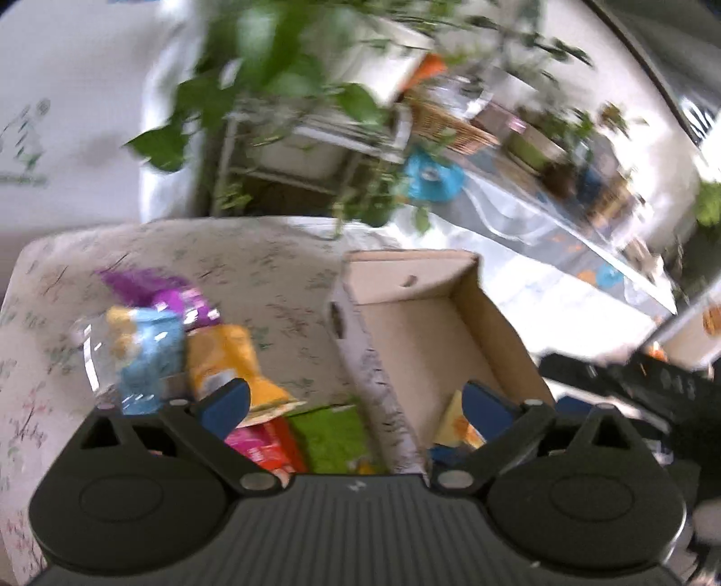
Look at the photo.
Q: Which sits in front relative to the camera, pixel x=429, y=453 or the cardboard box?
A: pixel x=429, y=453
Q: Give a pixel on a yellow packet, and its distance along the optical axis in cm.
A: x=455, y=424, 30.9 centimetres
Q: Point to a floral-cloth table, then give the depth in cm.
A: x=253, y=262, 39.0 centimetres
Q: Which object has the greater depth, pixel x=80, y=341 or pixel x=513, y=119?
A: pixel x=513, y=119
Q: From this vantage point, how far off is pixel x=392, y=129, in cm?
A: 40.8 centimetres
